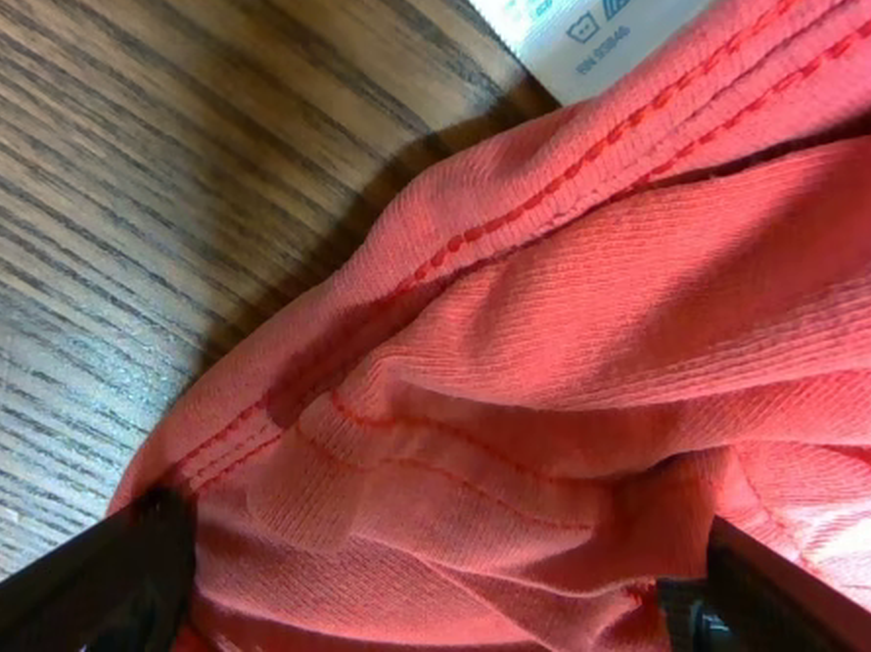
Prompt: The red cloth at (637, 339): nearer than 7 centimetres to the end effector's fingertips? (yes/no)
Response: yes

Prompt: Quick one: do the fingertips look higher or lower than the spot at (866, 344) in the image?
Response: lower

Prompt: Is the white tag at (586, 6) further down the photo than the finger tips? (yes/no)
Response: no

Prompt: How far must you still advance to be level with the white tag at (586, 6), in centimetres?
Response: 1.4 centimetres

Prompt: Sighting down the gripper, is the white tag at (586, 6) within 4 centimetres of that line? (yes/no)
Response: no

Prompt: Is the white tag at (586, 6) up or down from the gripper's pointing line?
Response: up

